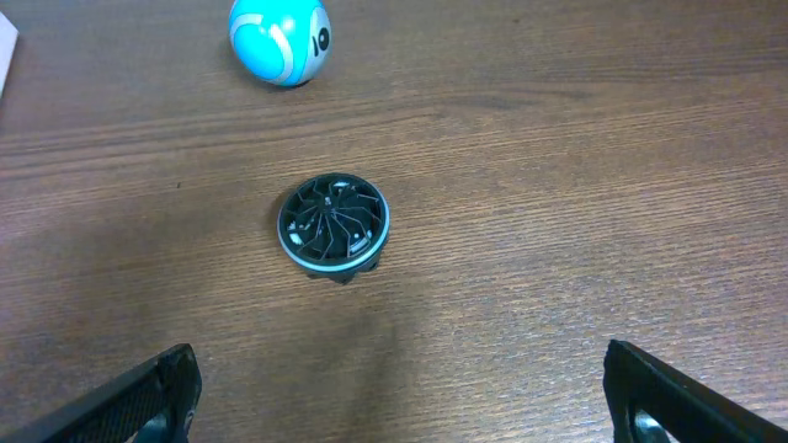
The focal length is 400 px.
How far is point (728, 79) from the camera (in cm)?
26.0
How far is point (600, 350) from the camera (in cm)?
17.7
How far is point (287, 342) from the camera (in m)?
0.181
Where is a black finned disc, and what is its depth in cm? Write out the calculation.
Pixel: (333, 228)
Edges: (278, 223), (388, 223)
Size in pixels = 388 - 278 = 110 px
True size ≈ 5.2 cm
Distance from the camera = focal length · true size / size in pixels = 400 · 5.2 / 110 = 18.9 cm
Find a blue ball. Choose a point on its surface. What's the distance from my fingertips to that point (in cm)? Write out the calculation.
Where the fingertips would meet: pixel (389, 366), depth ≈ 9.5 cm
Blue ball: pixel (280, 28), depth ≈ 21.9 cm
Ahead = object depth - fingertip depth = 21.9 - 9.5 = 12.4 cm
Right of the fingertips ≈ -6.0 cm
Down from the fingertips ≈ -14.0 cm
Straight-line distance = √(ahead² + right² + down²) = √(12.4² + (-6.0)² + (-14.0)²) = 19.6 cm
